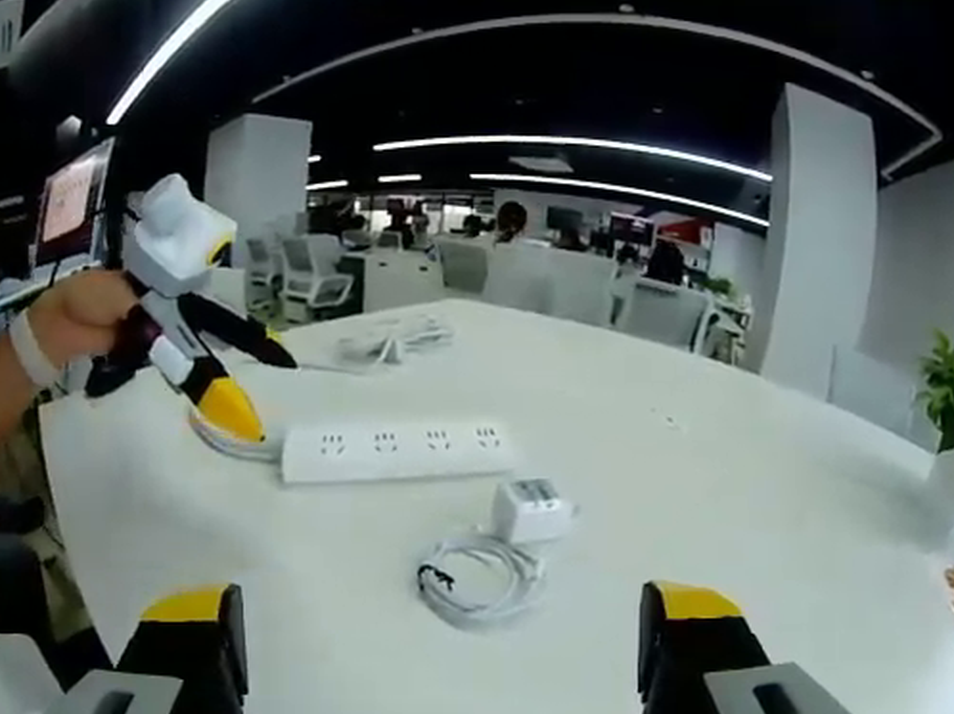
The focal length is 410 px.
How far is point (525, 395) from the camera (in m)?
0.539
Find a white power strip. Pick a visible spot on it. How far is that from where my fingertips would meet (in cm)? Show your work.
Where the fingertips would meet: at (476, 582), depth ≈ 12.8 cm
White power strip: at (338, 452), depth ≈ 32.3 cm
Forward = object depth - fingertip depth = 32.3 - 12.8 = 19.5 cm
Right of the fingertips ≈ -9.7 cm
Down from the fingertips ≈ -2.7 cm
Distance = √(forward² + right² + down²) = √(19.5² + (-9.7)² + (-2.7)²) = 21.9 cm
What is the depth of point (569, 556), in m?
0.265
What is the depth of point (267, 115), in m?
3.440
